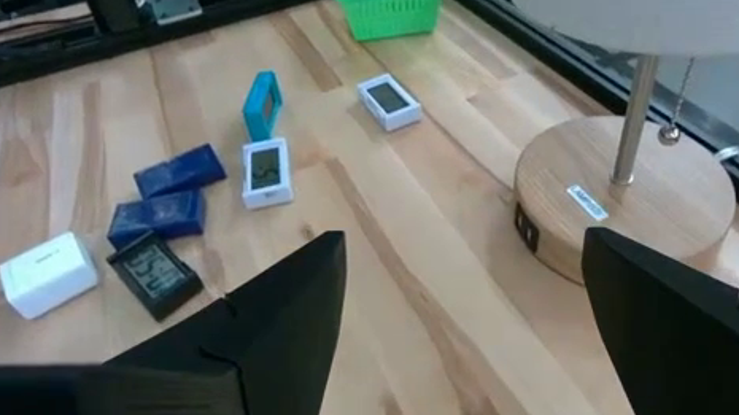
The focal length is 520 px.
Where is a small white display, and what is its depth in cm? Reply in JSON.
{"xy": [386, 99], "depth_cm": 46.0}
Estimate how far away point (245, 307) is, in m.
0.071
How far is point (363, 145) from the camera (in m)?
0.439
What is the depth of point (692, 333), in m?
0.070
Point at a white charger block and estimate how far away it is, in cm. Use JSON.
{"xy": [46, 275], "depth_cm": 32.2}
